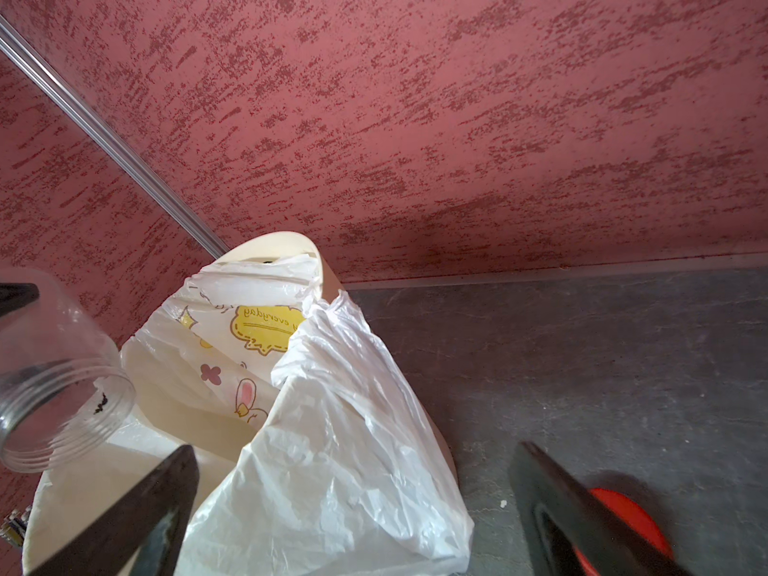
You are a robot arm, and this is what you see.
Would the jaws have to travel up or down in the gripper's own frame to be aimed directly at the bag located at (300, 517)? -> down
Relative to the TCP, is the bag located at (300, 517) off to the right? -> no
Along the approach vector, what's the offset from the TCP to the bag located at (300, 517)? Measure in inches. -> 1.1 inches
